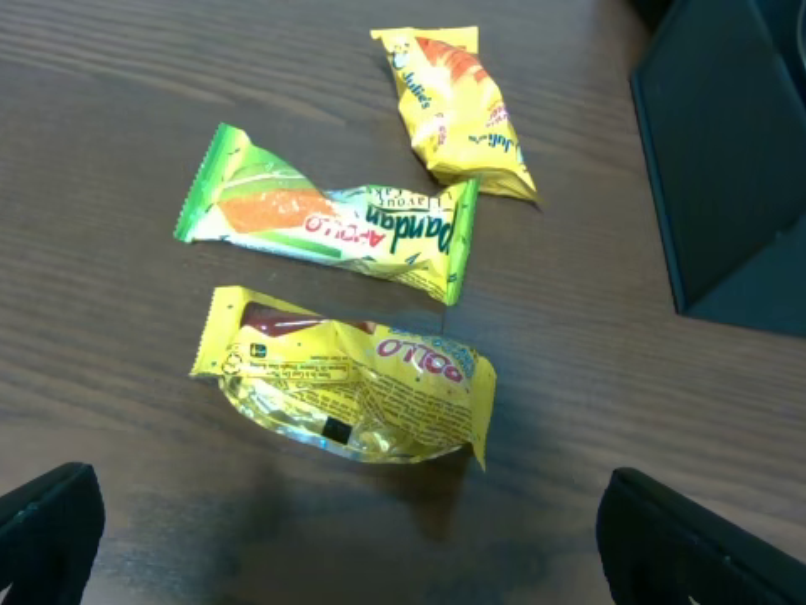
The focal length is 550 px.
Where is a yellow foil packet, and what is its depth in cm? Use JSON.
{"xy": [373, 392], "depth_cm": 18.4}
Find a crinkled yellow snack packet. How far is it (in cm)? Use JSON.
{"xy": [464, 140], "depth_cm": 25.5}
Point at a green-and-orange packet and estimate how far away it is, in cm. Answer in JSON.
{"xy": [385, 232], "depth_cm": 22.3}
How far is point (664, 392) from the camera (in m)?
0.222
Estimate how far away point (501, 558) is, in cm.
18.3
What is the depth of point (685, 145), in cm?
26.9
